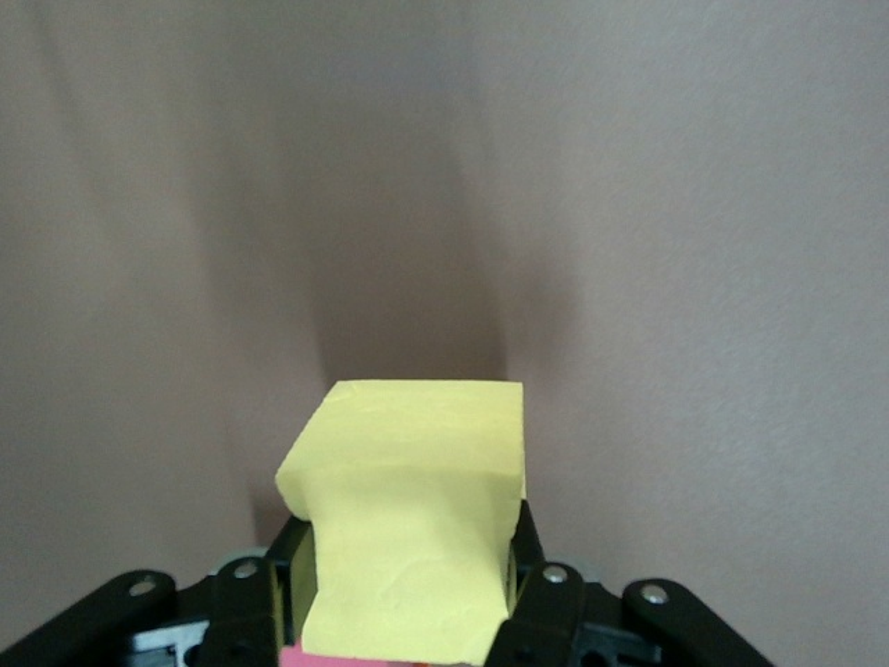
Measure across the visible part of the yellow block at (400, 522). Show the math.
Real size ≈ 5.1 cm
Edge pixels: (311, 522), (516, 522)
Apparent size = 516 - 311 = 205 px
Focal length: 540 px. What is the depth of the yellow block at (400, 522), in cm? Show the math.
Distance from the camera = focal length × real size / apparent size = 540 × 5.1 / 205 = 13.4 cm
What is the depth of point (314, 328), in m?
0.221
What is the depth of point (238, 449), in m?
0.243
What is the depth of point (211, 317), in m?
0.231
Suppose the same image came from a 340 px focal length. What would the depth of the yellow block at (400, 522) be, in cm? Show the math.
Distance from the camera = focal length × real size / apparent size = 340 × 5.1 / 205 = 8.5 cm
